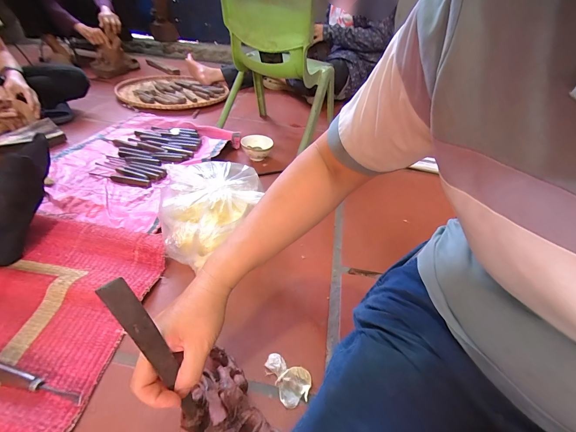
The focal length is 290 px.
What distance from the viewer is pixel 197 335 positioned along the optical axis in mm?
272

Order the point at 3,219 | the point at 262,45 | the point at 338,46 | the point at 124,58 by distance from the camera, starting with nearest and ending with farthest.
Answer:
the point at 3,219
the point at 262,45
the point at 338,46
the point at 124,58

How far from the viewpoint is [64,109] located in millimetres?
1021

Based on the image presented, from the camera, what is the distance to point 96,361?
44.2 cm

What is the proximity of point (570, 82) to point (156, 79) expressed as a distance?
1.660 meters

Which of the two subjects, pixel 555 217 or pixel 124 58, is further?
pixel 124 58

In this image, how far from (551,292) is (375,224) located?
22.21 inches

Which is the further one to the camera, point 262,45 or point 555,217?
point 262,45

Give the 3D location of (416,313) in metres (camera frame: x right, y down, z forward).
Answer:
(0.151, 0.115, 0.337)

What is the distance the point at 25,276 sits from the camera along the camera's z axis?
0.519 metres

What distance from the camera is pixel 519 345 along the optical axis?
0.244 m

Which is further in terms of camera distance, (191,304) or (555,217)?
(191,304)

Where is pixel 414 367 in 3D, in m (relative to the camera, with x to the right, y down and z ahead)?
(0.127, 0.152, 0.287)

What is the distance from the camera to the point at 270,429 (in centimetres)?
24.0

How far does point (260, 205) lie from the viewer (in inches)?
13.22

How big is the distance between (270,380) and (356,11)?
141.5cm

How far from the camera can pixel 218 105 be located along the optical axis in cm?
130.1

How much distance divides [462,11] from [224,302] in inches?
11.93

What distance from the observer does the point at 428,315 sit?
1.076 feet

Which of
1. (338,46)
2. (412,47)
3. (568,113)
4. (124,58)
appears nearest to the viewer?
(568,113)

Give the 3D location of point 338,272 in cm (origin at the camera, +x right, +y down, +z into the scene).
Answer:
(11.1, 12.4, 62.8)

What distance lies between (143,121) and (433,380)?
1.170 meters

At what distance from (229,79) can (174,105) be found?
1.457ft
